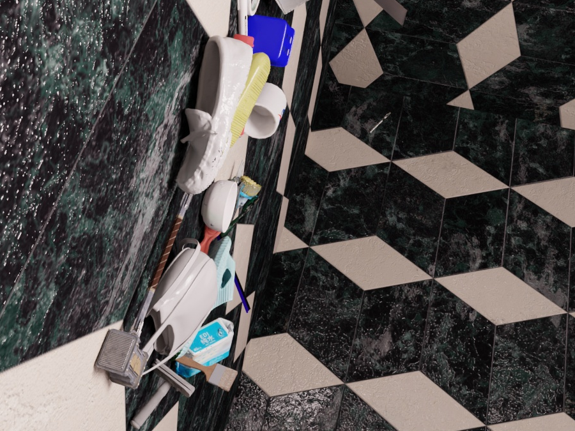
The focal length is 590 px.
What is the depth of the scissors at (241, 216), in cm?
146.6
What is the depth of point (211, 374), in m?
1.172
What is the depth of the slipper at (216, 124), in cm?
89.3
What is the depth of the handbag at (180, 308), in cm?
98.9
